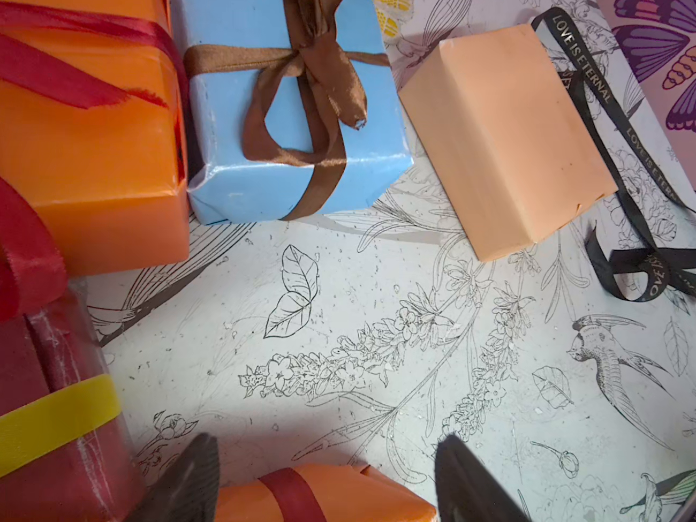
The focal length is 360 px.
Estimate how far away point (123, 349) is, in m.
0.220
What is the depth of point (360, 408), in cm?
26.2
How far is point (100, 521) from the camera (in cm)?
14.0
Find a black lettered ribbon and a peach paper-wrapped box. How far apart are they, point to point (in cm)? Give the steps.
Black lettered ribbon: at (663, 264), depth ≈ 37.7 cm
Peach paper-wrapped box: at (524, 175), depth ≈ 28.6 cm
Difference in the image plane ≈ 20.8 cm
Depth difference = 37.7 - 28.6 = 9.1 cm
Total distance = sqrt(difference in the image plane^2 + depth difference^2) = sqrt(20.8^2 + 9.1^2) = 22.7 cm
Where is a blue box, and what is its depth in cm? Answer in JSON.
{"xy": [227, 6], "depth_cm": 20.8}
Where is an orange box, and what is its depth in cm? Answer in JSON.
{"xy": [95, 164], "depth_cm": 13.6}
